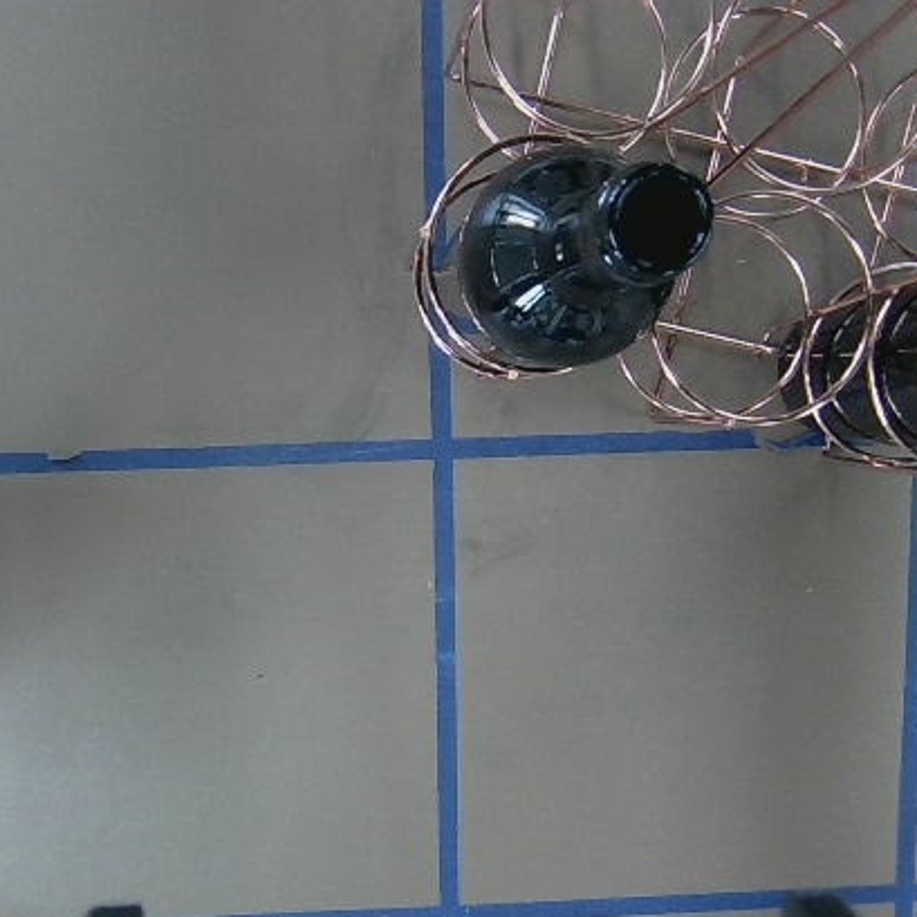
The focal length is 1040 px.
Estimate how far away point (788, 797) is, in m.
0.534
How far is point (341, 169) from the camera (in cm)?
48.5
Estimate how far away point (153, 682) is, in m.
0.515
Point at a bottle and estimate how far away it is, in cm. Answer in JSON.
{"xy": [610, 214], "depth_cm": 25.2}
